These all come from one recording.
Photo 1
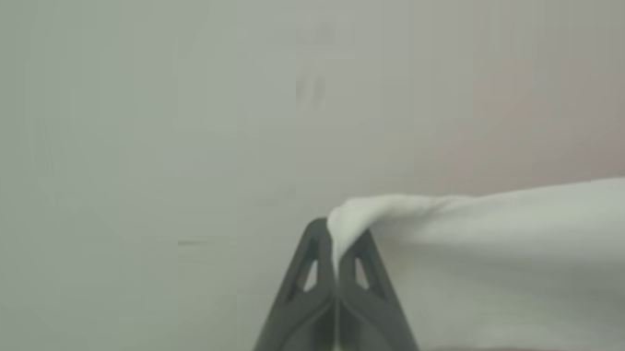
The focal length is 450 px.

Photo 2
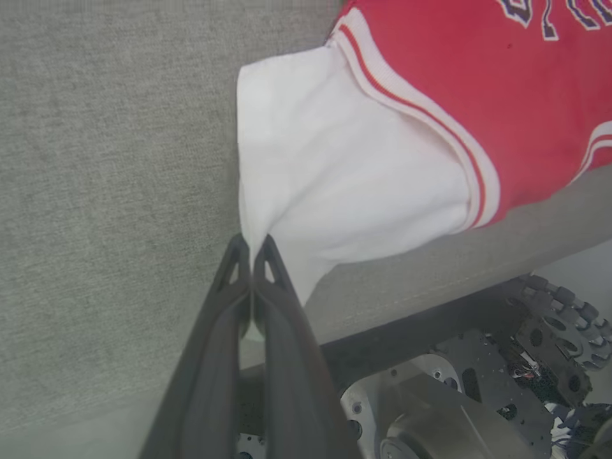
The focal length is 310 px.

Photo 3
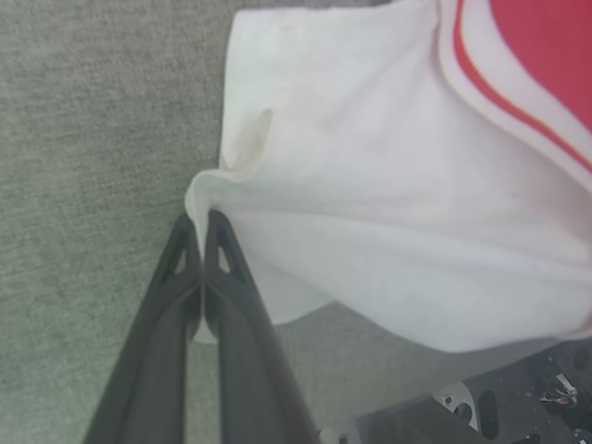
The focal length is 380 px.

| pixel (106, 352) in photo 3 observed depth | 10 centimeters |
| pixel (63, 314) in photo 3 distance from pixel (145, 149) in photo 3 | 5 centimeters |
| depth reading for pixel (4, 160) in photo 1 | 33 centimeters |
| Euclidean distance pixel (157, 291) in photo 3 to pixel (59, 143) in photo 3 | 4 centimeters |
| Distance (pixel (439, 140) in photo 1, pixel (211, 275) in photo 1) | 20 centimeters |
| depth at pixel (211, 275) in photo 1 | 36 centimeters |
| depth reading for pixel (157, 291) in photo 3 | 7 centimeters |
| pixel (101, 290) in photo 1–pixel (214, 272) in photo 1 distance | 10 centimeters |
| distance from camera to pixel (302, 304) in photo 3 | 12 centimeters |
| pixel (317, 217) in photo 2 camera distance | 14 centimeters |
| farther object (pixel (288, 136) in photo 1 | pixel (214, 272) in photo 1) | pixel (214, 272) in photo 1 |
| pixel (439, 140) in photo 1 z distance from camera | 30 centimeters |
